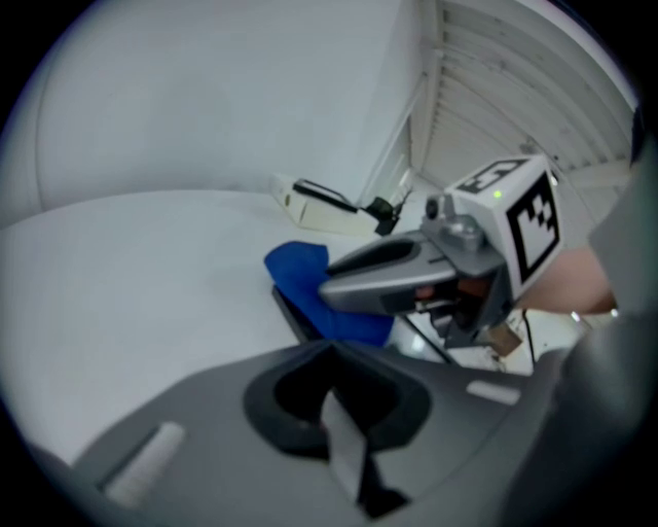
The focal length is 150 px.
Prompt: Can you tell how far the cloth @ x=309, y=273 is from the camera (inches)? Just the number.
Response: 5.4

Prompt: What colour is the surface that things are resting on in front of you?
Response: White

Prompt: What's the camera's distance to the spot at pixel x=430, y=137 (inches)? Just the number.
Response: 86.4

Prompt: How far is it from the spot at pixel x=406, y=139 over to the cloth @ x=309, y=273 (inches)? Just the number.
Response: 125.6

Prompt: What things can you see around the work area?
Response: Blue cloth-like item, another gripper with a marker cube, pale box, dark slim object, person's arm

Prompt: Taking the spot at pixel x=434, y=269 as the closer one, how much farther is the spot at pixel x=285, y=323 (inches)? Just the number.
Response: 1.6

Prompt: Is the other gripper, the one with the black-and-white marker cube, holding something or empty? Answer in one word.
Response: Holding

